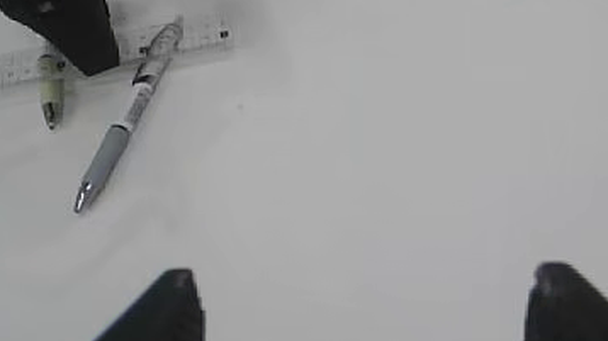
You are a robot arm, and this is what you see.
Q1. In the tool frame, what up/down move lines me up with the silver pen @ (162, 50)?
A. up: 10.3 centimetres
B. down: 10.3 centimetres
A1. B

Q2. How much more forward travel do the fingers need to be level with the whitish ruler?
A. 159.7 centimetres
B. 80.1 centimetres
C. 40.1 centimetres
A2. C

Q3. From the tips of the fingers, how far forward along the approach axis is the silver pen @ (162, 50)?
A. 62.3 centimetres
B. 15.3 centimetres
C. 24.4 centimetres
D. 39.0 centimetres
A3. D

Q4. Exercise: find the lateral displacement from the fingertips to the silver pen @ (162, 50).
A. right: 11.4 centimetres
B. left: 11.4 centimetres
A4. B

